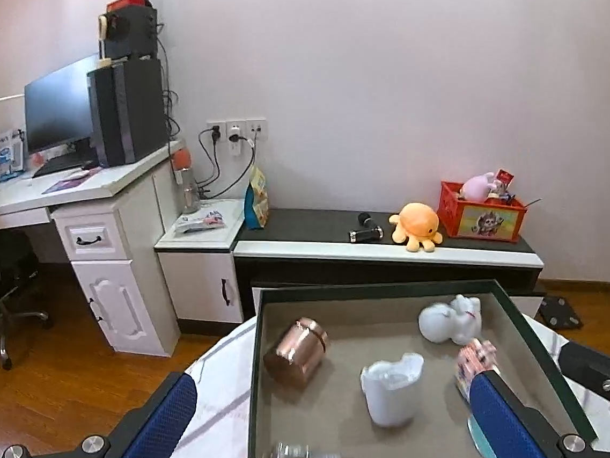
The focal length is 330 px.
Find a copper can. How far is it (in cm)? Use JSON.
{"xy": [296, 358], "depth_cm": 28.6}
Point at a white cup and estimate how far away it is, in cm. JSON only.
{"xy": [392, 392], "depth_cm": 25.1}
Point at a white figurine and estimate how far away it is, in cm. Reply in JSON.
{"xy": [451, 320], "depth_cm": 33.3}
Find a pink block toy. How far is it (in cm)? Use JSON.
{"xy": [475, 362], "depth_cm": 27.2}
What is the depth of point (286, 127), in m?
1.20
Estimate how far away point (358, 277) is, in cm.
115.5
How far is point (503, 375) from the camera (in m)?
0.32
